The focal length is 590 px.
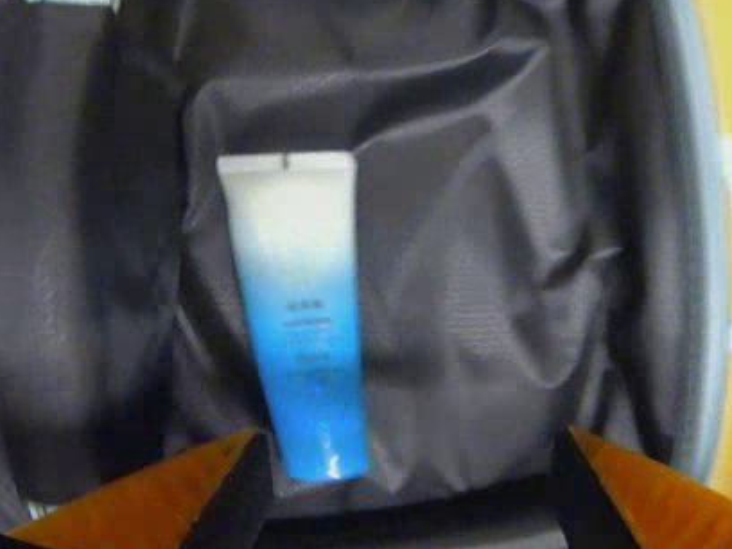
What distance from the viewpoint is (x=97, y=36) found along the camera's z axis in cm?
13.7

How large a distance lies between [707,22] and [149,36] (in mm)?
328

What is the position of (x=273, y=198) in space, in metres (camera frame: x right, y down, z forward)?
(-0.031, -0.028, 0.187)

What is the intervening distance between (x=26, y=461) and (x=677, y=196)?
0.245 meters

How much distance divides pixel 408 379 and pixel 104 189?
0.142 m

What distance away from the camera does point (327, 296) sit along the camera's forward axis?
19.4 centimetres

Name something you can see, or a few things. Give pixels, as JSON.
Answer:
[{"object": "white-to-blue squeeze tube", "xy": [300, 313]}]

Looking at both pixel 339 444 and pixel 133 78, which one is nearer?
pixel 133 78

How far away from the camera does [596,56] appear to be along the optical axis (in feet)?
0.722

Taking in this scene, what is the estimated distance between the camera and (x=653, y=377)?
8.31 inches

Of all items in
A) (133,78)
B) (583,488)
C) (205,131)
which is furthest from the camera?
(205,131)

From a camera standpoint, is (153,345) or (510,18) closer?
(153,345)

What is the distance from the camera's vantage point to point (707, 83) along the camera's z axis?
7.09 inches

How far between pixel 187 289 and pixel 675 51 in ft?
0.700

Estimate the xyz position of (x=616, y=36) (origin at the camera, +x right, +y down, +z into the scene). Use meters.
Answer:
(0.107, -0.115, 0.208)

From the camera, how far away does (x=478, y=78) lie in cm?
22.2

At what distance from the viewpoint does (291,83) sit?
8.07 inches

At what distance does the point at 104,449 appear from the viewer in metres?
0.142
